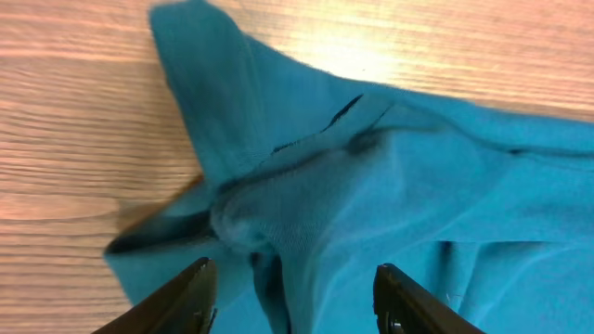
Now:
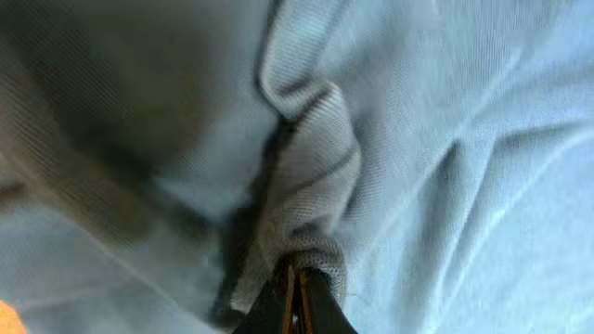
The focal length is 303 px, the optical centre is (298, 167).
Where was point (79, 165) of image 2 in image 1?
[207, 217]
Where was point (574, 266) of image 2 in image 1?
out of view
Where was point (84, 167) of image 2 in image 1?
[209, 219]
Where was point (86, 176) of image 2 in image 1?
[209, 225]
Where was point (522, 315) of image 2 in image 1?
out of view
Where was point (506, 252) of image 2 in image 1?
out of view
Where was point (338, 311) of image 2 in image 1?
on the gripper
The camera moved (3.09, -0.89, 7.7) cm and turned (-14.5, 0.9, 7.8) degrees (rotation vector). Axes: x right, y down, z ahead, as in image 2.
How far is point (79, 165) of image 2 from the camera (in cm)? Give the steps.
Match in image 1: (207, 217)
Lens distortion: small
Corrected for the turn = (207, 217) rotated by (14.5, -0.9, -7.8) degrees = (206, 152)
Disparity in x = 206 − 79 = 127 px
Pixels from centre = 206 − 298 = -92 px
Depth = (focal length × move right − pixels from centre × move ahead) / disparity = (303 × 3.09 − (-92) × 7.7) / 127 = (936.27 − (-708.4)) / 127 = 1644.67 / 127 = 13.0 cm
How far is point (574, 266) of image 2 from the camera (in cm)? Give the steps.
Match in image 1: out of view, so can't triangulate
Depth by eye ≈ 24.0 cm
